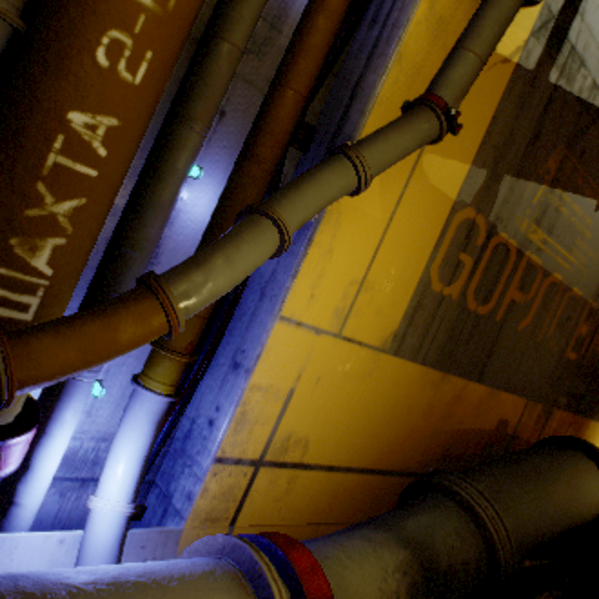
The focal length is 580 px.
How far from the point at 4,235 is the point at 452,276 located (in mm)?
3766

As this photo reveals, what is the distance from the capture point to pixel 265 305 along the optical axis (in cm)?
403

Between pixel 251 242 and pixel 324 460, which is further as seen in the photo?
pixel 324 460

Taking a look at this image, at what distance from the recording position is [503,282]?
5761 mm

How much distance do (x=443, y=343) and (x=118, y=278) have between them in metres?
3.28

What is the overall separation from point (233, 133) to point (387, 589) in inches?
118

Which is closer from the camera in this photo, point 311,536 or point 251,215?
point 251,215

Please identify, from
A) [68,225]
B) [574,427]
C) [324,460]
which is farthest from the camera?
[574,427]

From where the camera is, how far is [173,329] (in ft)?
8.57

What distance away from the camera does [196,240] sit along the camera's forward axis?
12.7ft

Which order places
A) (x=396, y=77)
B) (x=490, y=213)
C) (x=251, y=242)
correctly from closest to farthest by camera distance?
(x=251, y=242), (x=396, y=77), (x=490, y=213)

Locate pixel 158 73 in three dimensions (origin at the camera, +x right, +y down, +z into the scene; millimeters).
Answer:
(-661, -1063, 2638)

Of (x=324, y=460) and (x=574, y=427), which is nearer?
(x=324, y=460)

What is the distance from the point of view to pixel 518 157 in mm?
5186

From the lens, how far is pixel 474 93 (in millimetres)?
4486

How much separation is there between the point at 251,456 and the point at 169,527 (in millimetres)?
714

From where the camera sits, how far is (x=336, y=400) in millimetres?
4677

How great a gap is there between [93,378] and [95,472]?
3.44 feet

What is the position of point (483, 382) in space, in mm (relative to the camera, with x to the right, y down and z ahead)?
(1922, 843, 6180)

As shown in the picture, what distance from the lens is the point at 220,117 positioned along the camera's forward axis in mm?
3644

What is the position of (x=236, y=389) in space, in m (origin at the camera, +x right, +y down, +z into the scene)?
(-0.43, 0.60, 4.02)

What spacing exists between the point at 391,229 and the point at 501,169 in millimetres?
1438

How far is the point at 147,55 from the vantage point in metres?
2.52
